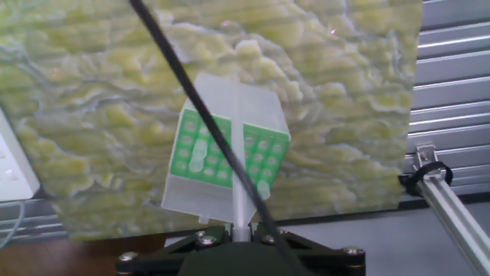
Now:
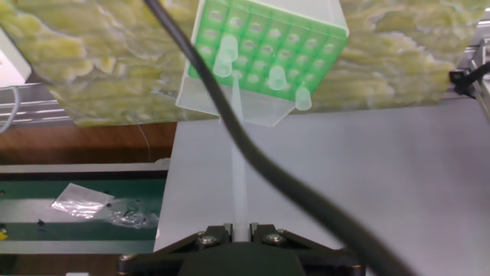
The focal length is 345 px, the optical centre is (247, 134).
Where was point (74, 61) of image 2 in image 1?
[78, 177]
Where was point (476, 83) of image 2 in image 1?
[420, 183]
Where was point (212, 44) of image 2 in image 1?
[188, 148]
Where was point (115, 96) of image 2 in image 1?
[110, 209]
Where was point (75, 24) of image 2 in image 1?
[84, 146]
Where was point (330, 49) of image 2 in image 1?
[278, 148]
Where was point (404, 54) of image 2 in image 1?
[355, 162]
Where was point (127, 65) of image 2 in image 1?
[123, 179]
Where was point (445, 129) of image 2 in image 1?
[419, 236]
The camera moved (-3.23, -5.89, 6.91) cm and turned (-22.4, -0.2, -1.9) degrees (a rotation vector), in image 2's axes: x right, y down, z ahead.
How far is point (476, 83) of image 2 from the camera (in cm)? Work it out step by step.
Same point in image 1: (420, 183)
Lens distortion: small
With the camera's turn undone = (420, 183) rotated by (22.4, 0.2, 1.9) degrees = (425, 52)
Shift in x = 425 - 476 = -51 px
Pixels from centre = 425 - 247 = 178 px
Depth = (focal length × move right - pixels from centre × move ahead) / shift = (345 × (-3.23) - 178 × 6.91) / (-51) = (-1114.35 - 1229.98) / (-51) = -2344.33 / (-51) = 46.0 cm
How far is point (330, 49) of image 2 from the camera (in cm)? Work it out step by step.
Same point in image 1: (278, 148)
Lens distortion: small
With the camera's turn undone = (278, 148) rotated by (22.4, 0.2, 1.9) degrees = (283, 9)
Shift in x = 283 - 330 = -47 px
Pixels from centre = 283 - 247 = 36 px
Depth = (focal length × move right - pixels from centre × move ahead) / shift = (345 × (-3.23) - 36 × 6.91) / (-47) = (-1114.35 - 248.76) / (-47) = -1363.11 / (-47) = 29.0 cm
